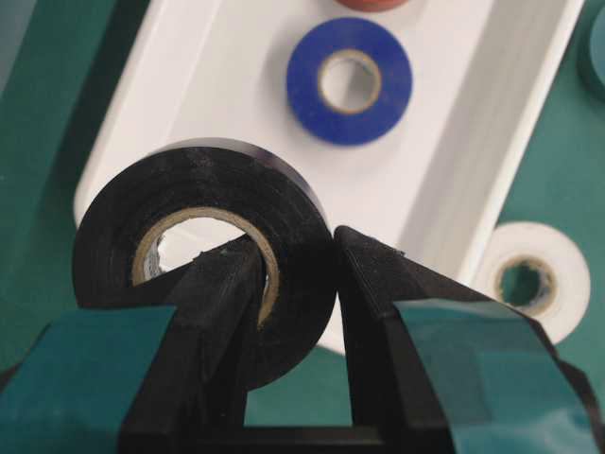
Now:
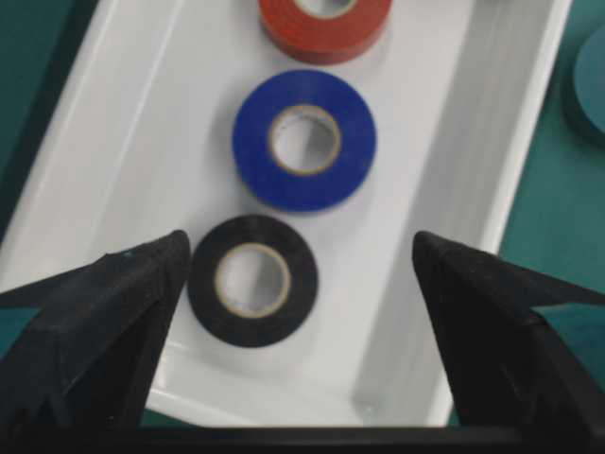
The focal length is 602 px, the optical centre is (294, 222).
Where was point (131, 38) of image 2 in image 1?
out of view
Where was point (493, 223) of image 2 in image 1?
[507, 167]
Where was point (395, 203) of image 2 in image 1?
[423, 142]
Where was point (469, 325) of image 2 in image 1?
on the gripper
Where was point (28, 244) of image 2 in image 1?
[109, 161]
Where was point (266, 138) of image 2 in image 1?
[315, 78]
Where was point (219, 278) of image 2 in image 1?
hidden
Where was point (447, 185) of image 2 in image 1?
[469, 129]
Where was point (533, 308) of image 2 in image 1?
on the gripper
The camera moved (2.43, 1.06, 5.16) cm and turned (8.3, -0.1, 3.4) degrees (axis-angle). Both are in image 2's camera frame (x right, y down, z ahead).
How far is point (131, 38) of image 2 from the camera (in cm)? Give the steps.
Same point in image 1: out of view, so can't triangulate
Depth ≈ 32.1 cm
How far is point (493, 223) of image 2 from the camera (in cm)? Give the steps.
Same point in image 1: (507, 167)
Lens distortion: small
Without the rotation = (507, 167) rotated by (-8.3, 0.1, -3.4) degrees = (506, 242)
Disparity in y = 242 - 223 = 19 px
Pixels from centre = 242 - 222 = 20 px
Depth = (focal length * move down - pixels from centre * move ahead) / disparity = (602 * 1.06 - 20 * 5.16) / 19 = (638.12 - 103.2) / 19 = 534.92 / 19 = 28.2 cm
